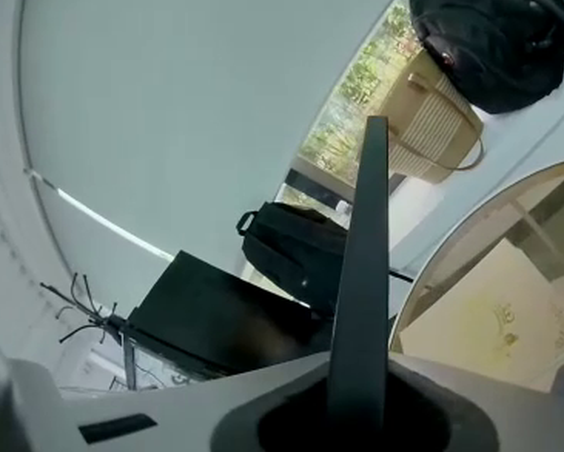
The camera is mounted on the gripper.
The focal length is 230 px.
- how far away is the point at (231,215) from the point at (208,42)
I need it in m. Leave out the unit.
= 0.685
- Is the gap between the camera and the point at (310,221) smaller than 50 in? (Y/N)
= Y.
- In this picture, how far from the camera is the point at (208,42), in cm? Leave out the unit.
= 68.1
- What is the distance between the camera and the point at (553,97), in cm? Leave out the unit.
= 26.0
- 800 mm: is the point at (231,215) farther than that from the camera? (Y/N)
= Y.
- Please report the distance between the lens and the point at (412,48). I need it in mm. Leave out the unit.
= 451
